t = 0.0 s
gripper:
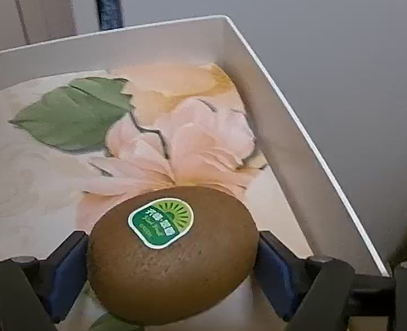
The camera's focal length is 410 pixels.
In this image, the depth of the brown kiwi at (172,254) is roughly 12 centimeters.
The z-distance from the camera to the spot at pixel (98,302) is 16 centimeters.
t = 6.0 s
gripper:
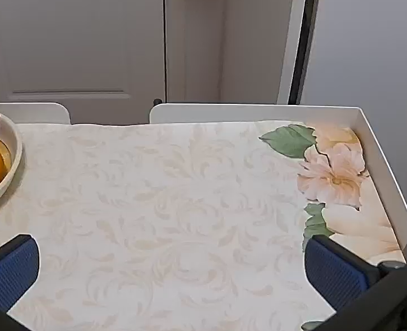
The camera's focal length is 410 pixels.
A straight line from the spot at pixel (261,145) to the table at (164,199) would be 15 centimeters long.
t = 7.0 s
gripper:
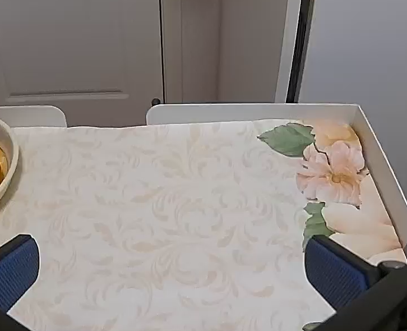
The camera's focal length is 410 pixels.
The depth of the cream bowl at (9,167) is 44 centimeters.
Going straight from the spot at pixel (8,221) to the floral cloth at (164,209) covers 17 centimeters.
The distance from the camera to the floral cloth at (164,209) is 43 centimeters.
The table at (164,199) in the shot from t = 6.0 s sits 44 centimeters from the camera.
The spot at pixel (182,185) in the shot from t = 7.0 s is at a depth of 45 centimeters.
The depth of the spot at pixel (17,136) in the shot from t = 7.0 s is 50 centimeters.
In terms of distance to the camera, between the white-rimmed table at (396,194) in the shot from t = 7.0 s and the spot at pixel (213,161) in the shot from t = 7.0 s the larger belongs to the spot at pixel (213,161) in the shot from t = 7.0 s.
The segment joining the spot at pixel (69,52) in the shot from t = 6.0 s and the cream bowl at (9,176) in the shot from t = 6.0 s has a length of 109 centimeters.
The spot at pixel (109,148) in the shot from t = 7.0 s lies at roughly 49 centimeters from the camera.
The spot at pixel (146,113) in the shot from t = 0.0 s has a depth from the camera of 22 centimeters.
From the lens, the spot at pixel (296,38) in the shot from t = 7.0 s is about 53 centimeters away.
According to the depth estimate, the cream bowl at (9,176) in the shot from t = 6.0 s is 41 centimeters from the camera.
